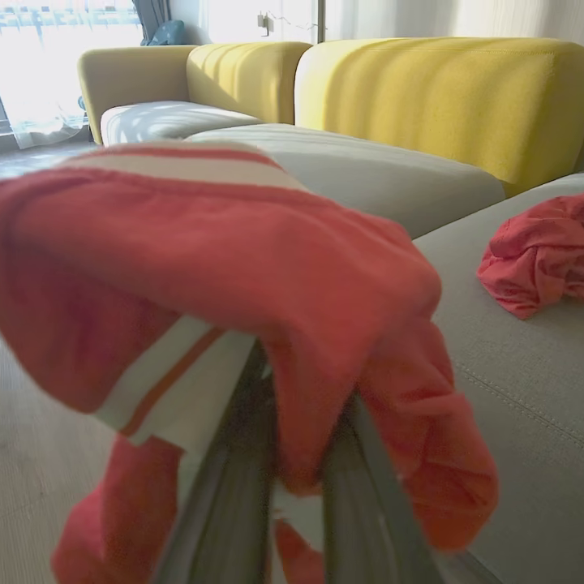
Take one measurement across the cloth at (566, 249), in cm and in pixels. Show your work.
Physical size ≈ 12.0 cm
Opposite edges: (556, 197), (575, 297)
Size in pixels = √((575 - 556)² + (297 - 197)²) = 102 px
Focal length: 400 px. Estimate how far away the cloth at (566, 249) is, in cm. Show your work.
Depth = focal length · physical size / size in pixels = 400 · 12.0 / 102 = 47.1 cm
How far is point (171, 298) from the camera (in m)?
0.07
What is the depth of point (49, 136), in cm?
292.6
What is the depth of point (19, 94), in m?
2.84
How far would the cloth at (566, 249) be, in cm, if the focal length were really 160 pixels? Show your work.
Depth = focal length · physical size / size in pixels = 160 · 12.0 / 102 = 18.8 cm
